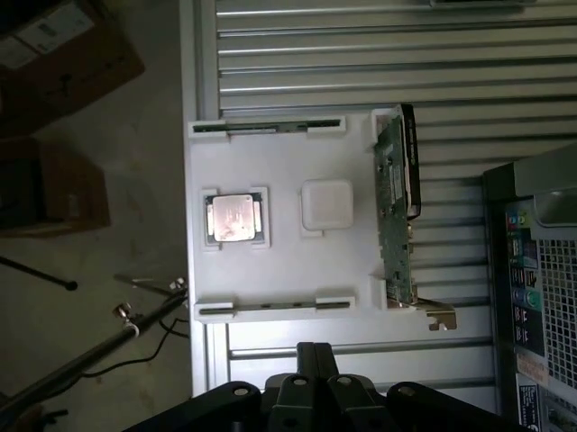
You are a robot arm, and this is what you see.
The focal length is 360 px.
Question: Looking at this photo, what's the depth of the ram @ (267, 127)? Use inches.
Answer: 12.9 inches

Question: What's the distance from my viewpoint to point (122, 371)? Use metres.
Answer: 1.185 metres

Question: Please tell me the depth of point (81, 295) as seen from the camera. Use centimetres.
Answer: 120.1 centimetres

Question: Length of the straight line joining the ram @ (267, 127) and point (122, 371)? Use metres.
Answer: 1.175 metres

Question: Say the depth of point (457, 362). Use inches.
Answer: 13.6 inches

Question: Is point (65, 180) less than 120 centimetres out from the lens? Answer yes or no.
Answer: Yes

